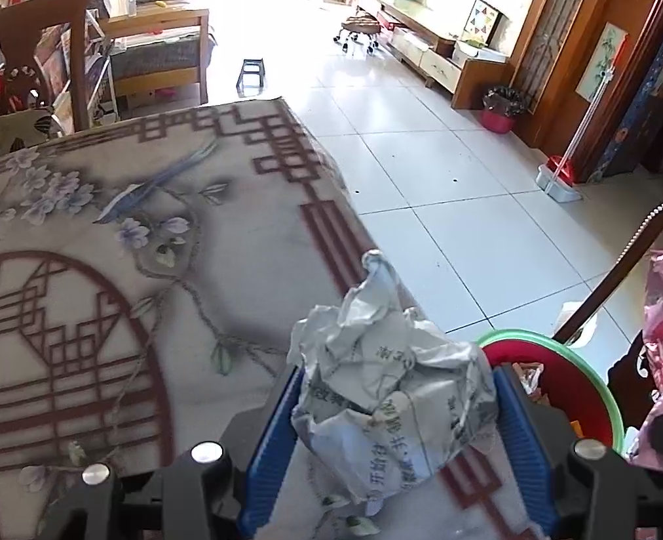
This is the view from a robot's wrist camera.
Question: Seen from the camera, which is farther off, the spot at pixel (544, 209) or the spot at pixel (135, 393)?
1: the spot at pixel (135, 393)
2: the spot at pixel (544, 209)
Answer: 2

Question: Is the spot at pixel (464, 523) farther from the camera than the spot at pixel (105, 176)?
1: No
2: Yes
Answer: 1

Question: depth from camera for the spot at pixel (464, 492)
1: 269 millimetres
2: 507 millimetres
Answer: 1

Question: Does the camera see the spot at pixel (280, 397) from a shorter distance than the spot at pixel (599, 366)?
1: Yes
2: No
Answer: 1

